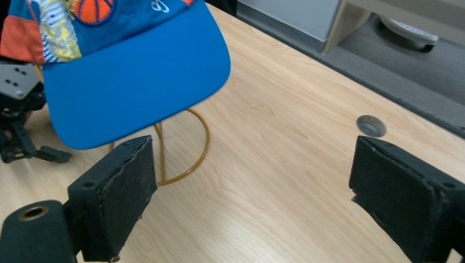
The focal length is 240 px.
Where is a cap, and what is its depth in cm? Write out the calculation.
Pixel: (131, 55)
Edges: (44, 74), (228, 74)
Apparent size = 228 - 44 = 184 px
Actual size ≈ 15.0 cm
Depth = focal length · actual size / apparent size = 240 · 15.0 / 184 = 19.6 cm
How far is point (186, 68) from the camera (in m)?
0.185
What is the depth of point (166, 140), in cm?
38.3
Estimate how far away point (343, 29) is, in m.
1.537
